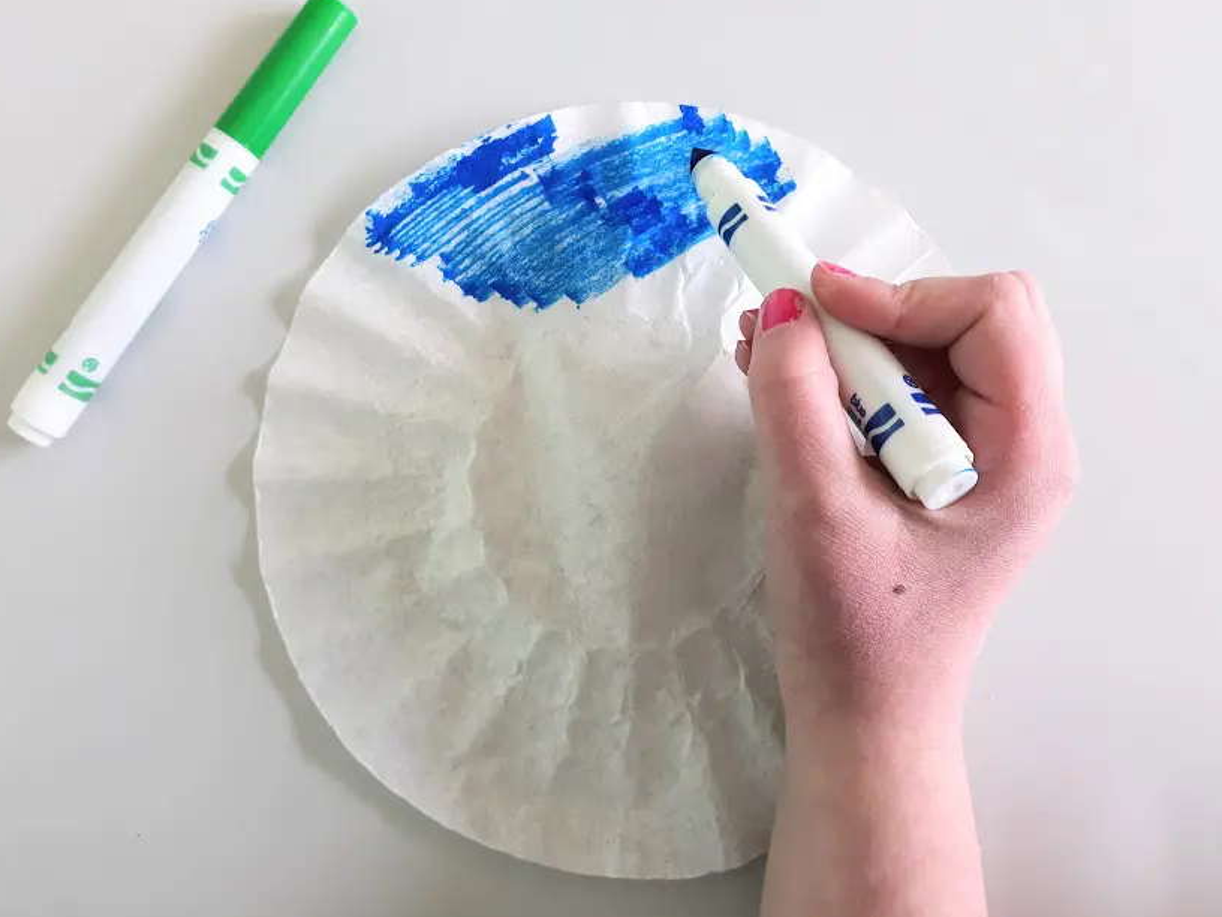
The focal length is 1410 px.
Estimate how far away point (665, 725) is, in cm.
37.9
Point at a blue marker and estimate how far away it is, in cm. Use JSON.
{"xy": [848, 346], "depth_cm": 33.0}
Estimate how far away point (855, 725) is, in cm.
33.9
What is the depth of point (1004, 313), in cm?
34.1
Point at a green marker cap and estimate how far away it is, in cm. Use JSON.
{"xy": [288, 72], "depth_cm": 38.7}
